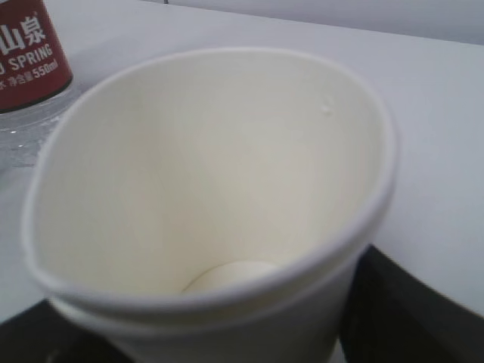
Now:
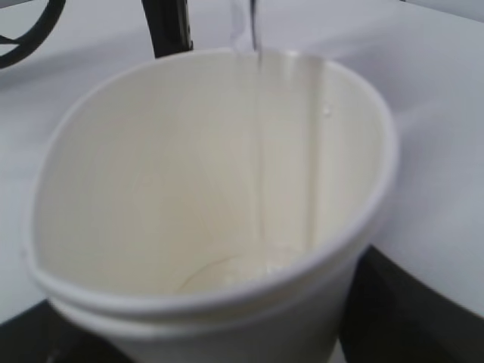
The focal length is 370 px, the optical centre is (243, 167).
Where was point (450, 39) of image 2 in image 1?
[200, 28]
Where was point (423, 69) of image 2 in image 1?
[175, 52]
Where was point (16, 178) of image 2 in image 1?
out of view
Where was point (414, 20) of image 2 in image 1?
[175, 17]
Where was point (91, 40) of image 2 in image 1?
out of view
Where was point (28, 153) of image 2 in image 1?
out of view
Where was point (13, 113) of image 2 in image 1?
out of view
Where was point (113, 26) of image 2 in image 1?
out of view
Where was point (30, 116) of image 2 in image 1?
out of view
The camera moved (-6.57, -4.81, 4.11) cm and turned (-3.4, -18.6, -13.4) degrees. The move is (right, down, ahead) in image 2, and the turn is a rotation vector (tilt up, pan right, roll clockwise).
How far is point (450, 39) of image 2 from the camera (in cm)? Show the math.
In image 1: (200, 28)
Lens distortion: small
Without the rotation = (200, 28) rotated by (3.4, 18.6, 13.4) degrees = (359, 6)
Parallax in x = 359 - 450 = -91 px
Pixels from centre = 359 - 243 = 116 px
Depth = (focal length * move right - pixels from centre * move ahead) / parallax = (370 * (-6.57) - 116 * 4.11) / (-91) = (-2430.9 - 476.76) / (-91) = -2907.66 / (-91) = 32.0 cm
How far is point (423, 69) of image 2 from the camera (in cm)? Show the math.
In image 1: (175, 52)
Lens distortion: small
Without the rotation = (175, 52) rotated by (3.4, 18.6, 13.4) degrees = (327, 28)
Parallax in x = 327 - 423 = -96 px
Pixels from centre = 327 - 243 = 84 px
Depth = (focal length * move right - pixels from centre * move ahead) / parallax = (370 * (-6.57) - 84 * 4.11) / (-96) = (-2430.9 - 345.24) / (-96) = -2776.14 / (-96) = 28.9 cm
